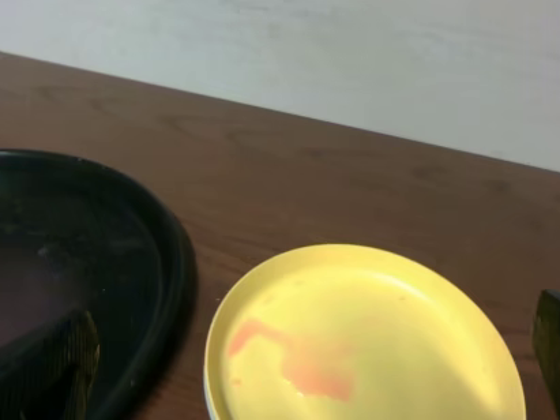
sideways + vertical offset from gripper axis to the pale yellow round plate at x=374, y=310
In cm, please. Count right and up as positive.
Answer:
(5.1, -14.9)
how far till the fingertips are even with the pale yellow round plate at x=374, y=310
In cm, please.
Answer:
17.5
